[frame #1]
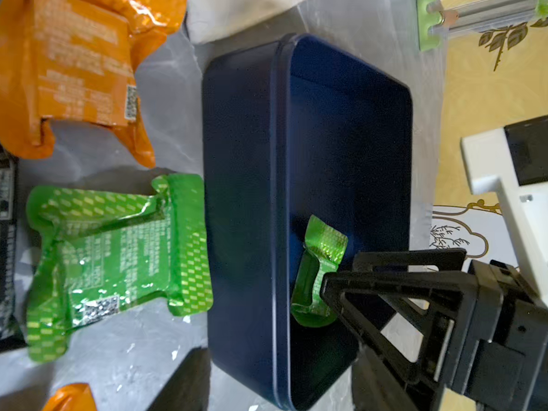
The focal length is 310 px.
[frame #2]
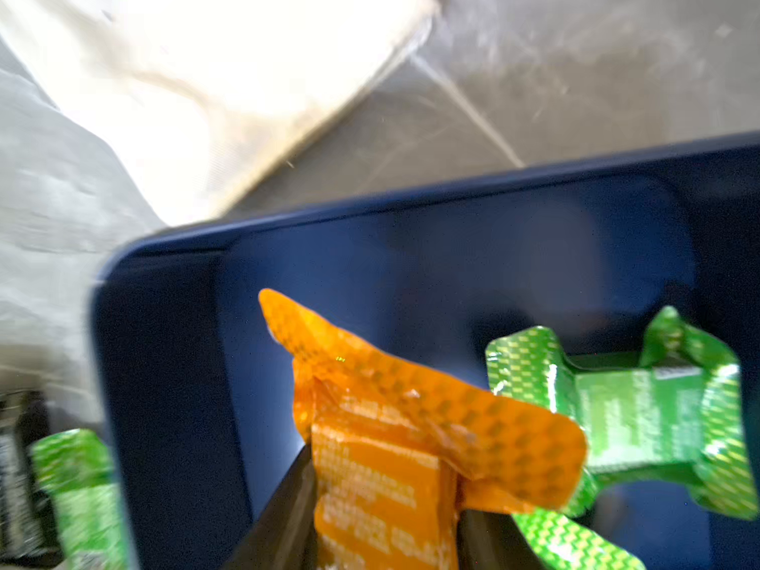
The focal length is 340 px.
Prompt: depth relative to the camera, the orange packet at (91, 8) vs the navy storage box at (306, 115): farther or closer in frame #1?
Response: Closer.

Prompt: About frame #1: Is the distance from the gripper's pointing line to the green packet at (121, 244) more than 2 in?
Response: Yes.

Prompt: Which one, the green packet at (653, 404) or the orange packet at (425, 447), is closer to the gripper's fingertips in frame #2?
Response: The orange packet.

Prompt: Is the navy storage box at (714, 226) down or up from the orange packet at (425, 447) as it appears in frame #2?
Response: Up.

